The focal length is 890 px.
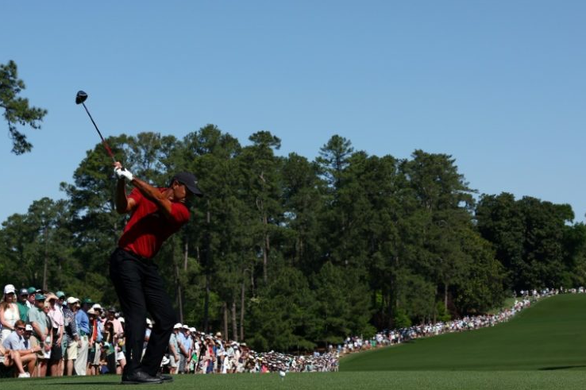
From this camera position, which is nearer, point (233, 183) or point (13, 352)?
point (13, 352)

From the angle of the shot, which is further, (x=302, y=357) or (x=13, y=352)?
(x=302, y=357)

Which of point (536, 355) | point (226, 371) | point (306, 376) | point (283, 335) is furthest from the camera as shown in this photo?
point (283, 335)

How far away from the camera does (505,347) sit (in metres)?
68.8

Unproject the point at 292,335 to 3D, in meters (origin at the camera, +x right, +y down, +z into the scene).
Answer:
(-0.03, 11.29, 71.50)

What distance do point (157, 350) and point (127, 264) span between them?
1.17 m

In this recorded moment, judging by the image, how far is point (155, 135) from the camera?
7871 centimetres

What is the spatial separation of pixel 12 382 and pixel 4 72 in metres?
23.9

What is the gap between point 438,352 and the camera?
69480 mm

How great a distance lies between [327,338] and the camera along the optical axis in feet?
250

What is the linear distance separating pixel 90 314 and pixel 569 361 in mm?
36865

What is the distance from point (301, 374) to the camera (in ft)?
53.6

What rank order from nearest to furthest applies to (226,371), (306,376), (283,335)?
(306,376) < (226,371) < (283,335)

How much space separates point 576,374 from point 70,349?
10409 millimetres

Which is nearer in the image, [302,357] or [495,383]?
[495,383]

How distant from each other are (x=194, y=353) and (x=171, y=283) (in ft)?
156

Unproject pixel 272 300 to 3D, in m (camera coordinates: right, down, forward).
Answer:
(-1.64, 8.57, 72.25)

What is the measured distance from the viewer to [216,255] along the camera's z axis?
7589 centimetres

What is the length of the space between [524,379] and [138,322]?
633 cm

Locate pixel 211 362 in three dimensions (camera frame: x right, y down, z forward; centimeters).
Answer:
(-280, 576, 3060)

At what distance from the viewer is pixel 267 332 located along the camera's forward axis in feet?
232

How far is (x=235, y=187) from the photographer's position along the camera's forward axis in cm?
7913

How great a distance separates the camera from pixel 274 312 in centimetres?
7113
